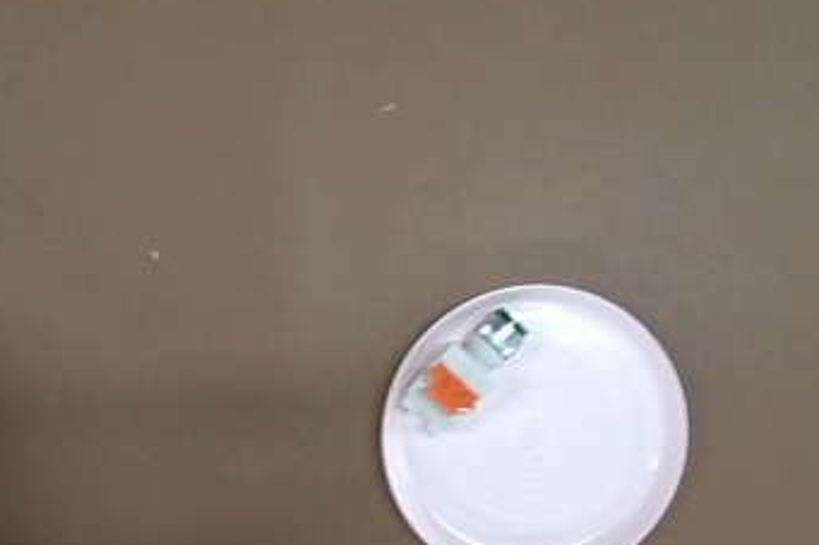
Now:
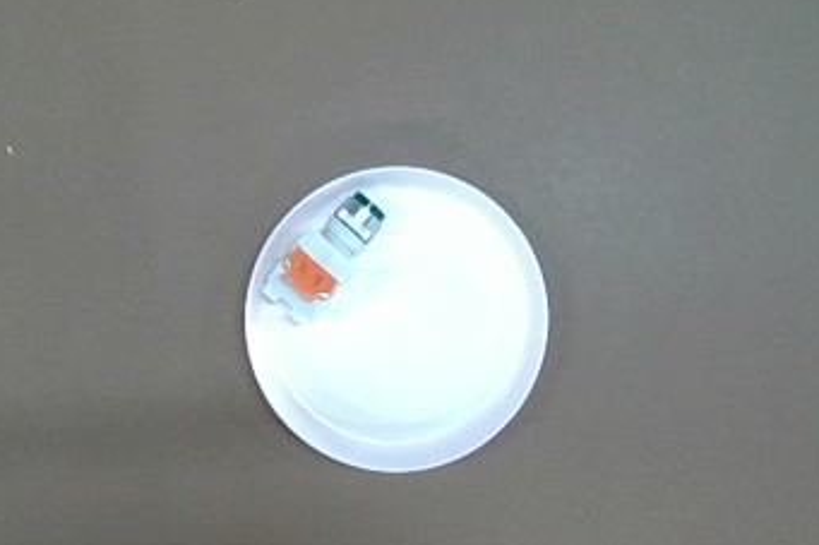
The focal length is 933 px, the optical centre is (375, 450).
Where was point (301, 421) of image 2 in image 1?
[434, 532]
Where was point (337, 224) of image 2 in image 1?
[479, 340]
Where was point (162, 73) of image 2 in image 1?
[310, 184]
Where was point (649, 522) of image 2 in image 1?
out of view
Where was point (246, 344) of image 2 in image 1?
[382, 453]
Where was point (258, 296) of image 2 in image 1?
[396, 407]
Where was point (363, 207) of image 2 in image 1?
[506, 324]
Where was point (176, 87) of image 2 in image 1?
[323, 198]
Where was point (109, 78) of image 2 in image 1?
[257, 187]
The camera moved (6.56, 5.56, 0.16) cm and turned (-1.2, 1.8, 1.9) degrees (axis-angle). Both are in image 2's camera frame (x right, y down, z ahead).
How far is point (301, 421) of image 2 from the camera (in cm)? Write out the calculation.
Match in image 1: (434, 532)
Lens distortion: small
With the camera's turn undone = (434, 532) rotated by (1.2, -1.8, -1.9) degrees = (407, 511)
Disparity in x = 407 - 301 = 106 px
Pixels from centre = 407 - 375 = 32 px
Depth = (focal length × move right - pixels from centre × move ahead) / disparity = (933 × 6.56 - 32 × 0.16) / 106 = (6120.48 - 5.12) / 106 = 6115.36 / 106 = 57.7 cm
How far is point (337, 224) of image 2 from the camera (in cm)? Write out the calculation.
Match in image 1: (479, 340)
Lens distortion: small
With the camera's turn undone = (479, 340) rotated by (1.2, -1.8, -1.9) degrees = (446, 318)
Disparity in x = 446 - 337 = 109 px
Pixels from centre = 446 - 375 = 71 px
Depth = (focal length × move right - pixels from centre × move ahead) / disparity = (933 × 6.56 - 71 × 0.16) / 109 = (6120.48 - 11.36) / 109 = 6109.12 / 109 = 56.0 cm
